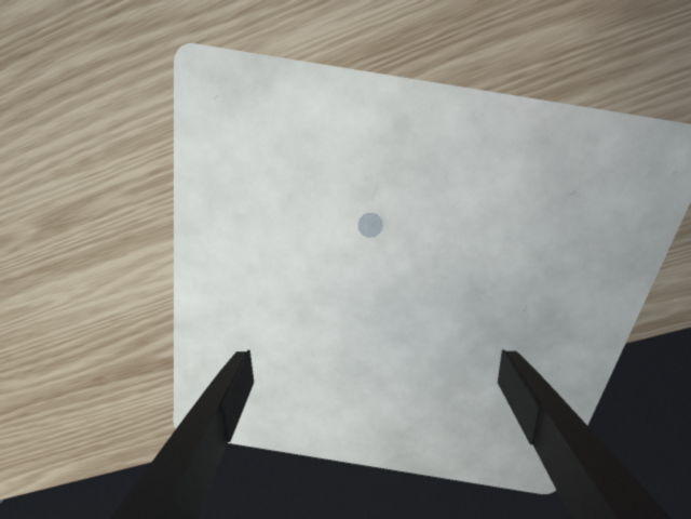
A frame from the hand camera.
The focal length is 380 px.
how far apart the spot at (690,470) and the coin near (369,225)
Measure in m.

0.606 m

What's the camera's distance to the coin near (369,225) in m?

0.351 m

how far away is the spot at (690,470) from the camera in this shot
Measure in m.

0.539 m

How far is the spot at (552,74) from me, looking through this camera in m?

0.304 m

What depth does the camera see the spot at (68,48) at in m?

0.317 m

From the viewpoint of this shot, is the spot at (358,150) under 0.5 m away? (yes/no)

yes

